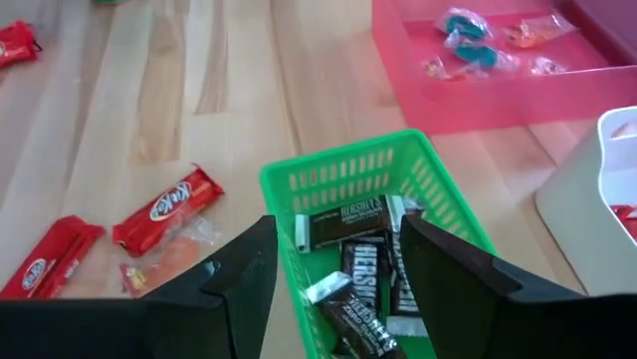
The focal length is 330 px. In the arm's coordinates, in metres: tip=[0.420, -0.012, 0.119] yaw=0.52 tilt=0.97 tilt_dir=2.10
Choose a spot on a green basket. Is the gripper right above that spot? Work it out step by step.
Green basket: at (390, 165)
Spot straight below the gripper: (337, 306)
Gap right in the picture ≈ 0.041 m
Gap up in the picture ≈ 0.094 m
Picture right, in the arm's axes = (cos(yaw), sin(yaw)) = (cos(0.52), sin(0.52)) = (0.868, 0.497)
Picture up, in the arm's axes = (-sin(yaw), cos(yaw)) = (-0.497, 0.868)
Move = gap right · picture right + gap up · picture up = 0.041 · (0.868, 0.497) + 0.094 · (-0.497, 0.868) = (-0.011, 0.102) m
Target = tip + move = (0.420, -0.012) + (-0.011, 0.102) = (0.409, 0.090) m
Length of the move = √((-0.011)² + 0.102²) = 0.103 m
Lined up (within 0.02 m)? 0.103 ≥ 0.02, so no
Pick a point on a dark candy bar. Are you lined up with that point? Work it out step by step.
Dark candy bar: at (370, 343)
Spot straight below the gripper: (337, 306)
Gap right in the picture ≈ 0.018 m
Gap up in the picture ≈ -0.021 m
Picture right, in the arm's axes = (cos(yaw), sin(yaw)) = (cos(0.52), sin(0.52)) = (0.868, 0.497)
Picture up, in the arm's axes = (-sin(yaw), cos(yaw)) = (-0.497, 0.868)
Move = gap right · picture right + gap up · picture up = 0.018 · (0.868, 0.497) + (-0.021) · (-0.497, 0.868) = (0.026, -0.009) m
Target = tip + move = (0.420, -0.012) + (0.026, -0.009) = (0.446, -0.021) m
Length of the move = √(0.026² + (-0.009)²) = 0.028 m
Lined up (within 0.02 m)? 0.028 ≥ 0.02, so no
